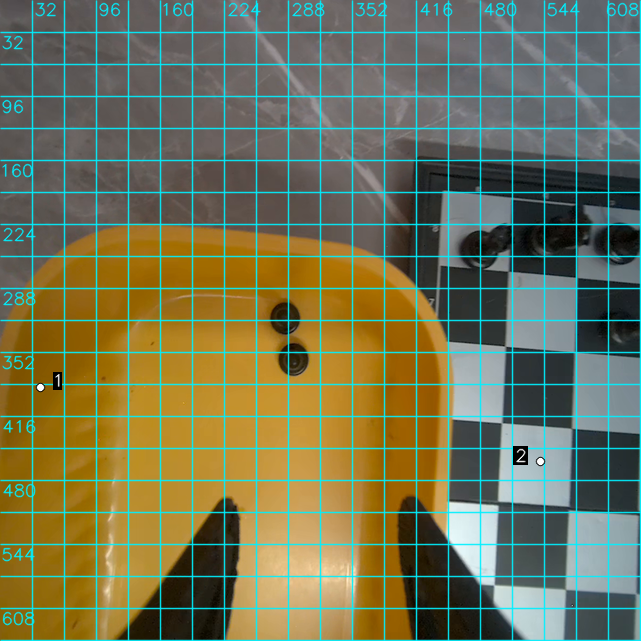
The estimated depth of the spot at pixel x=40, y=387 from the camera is 6 inches.
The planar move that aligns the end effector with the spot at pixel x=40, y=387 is 4 inches to the left and 0 inches up.
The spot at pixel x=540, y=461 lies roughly 5 inches from the fingertips.
